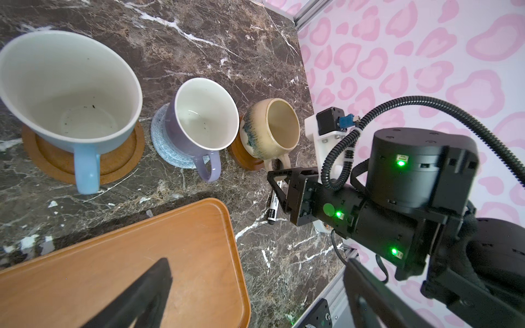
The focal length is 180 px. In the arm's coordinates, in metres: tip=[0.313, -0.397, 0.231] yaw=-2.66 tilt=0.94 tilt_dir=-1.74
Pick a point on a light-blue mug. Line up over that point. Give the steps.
Light-blue mug: pixel (70, 87)
Going straight down, the gripper lands at: (157, 232)
Gap right in the image ≈ -0.107 m
Gap up in the image ≈ 0.144 m
Image right, in the arm's axes = (cos(yaw), sin(yaw)) = (cos(-2.66), sin(-2.66)) = (-0.886, -0.463)
Image up, in the arm's axes = (-sin(yaw), cos(yaw)) = (0.463, -0.886)
Move = gap right × image right + gap up × image up = -0.107 × (-0.886, -0.463) + 0.144 × (0.463, -0.886) = (0.161, -0.078) m
Target = tip + move = (0.313, -0.397) + (0.161, -0.078) = (0.474, -0.475) m
Length of the move = √(0.161² + (-0.078)²) = 0.179 m
Lined up already (within 0.02 m)? 0.179 ≥ 0.02, so no
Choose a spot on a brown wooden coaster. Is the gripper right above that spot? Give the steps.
Brown wooden coaster: pixel (52, 160)
Going straight down, the gripper lands at: (157, 232)
Gap right in the image ≈ -0.113 m
Gap up in the image ≈ 0.077 m
Image right, in the arm's axes = (cos(yaw), sin(yaw)) = (cos(-2.66), sin(-2.66)) = (-0.886, -0.463)
Image up, in the arm's axes = (-sin(yaw), cos(yaw)) = (0.463, -0.886)
Move = gap right × image right + gap up × image up = -0.113 × (-0.886, -0.463) + 0.077 × (0.463, -0.886) = (0.136, -0.016) m
Target = tip + move = (0.313, -0.397) + (0.136, -0.016) = (0.449, -0.413) m
Length of the move = √(0.136² + (-0.016)²) = 0.137 m
Lined up (within 0.02 m)? 0.137 ≥ 0.02, so no
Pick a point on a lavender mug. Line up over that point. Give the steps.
Lavender mug: pixel (201, 121)
Going straight down, the gripper lands at: (157, 232)
Gap right in the image ≈ 0.045 m
Gap up in the image ≈ 0.164 m
Image right, in the arm's axes = (cos(yaw), sin(yaw)) = (cos(-2.66), sin(-2.66)) = (-0.886, -0.463)
Image up, in the arm's axes = (-sin(yaw), cos(yaw)) = (0.463, -0.886)
Move = gap right × image right + gap up × image up = 0.045 × (-0.886, -0.463) + 0.164 × (0.463, -0.886) = (0.036, -0.166) m
Target = tip + move = (0.313, -0.397) + (0.036, -0.166) = (0.349, -0.563) m
Length of the move = √(0.036² + (-0.166)²) = 0.170 m
Lined up already (within 0.02 m)? 0.170 ≥ 0.02, so no
